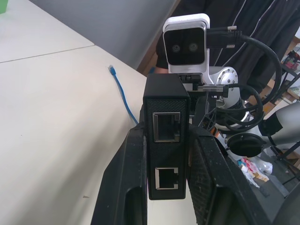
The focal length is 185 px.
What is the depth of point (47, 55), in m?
0.397
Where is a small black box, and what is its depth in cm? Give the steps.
Pixel: (166, 136)
Edges: (145, 136), (188, 136)
Size in the image = 188 - 145 = 43 px
Actual size ≈ 1.9 cm
Distance = focal length × actual size / size in the image = 185 × 1.9 / 43 = 8.2 cm
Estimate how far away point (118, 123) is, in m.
0.357
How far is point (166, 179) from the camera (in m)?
0.089
